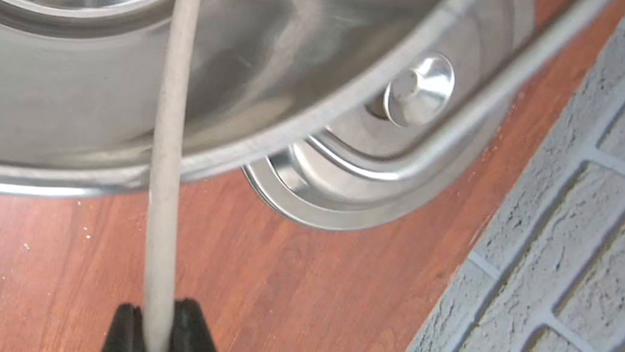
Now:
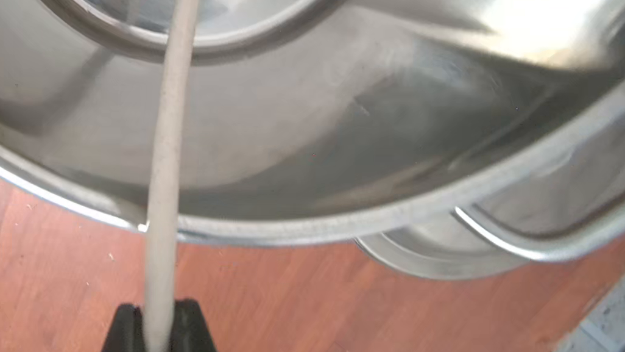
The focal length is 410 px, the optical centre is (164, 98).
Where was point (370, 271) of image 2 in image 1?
[285, 230]
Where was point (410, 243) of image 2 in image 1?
[317, 199]
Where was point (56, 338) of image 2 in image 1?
out of view
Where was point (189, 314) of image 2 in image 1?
on the gripper
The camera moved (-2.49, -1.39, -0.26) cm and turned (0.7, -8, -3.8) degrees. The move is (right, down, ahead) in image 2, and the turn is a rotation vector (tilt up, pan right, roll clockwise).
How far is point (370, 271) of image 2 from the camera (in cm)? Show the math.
Match in image 1: (285, 230)
Lens distortion: small, but non-square pixels can throw off triangulation
Estimated depth: about 34.7 cm
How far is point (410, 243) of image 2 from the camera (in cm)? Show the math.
Match in image 1: (317, 199)
Lens distortion: small, but non-square pixels can throw off triangulation
Estimated depth: about 33.3 cm
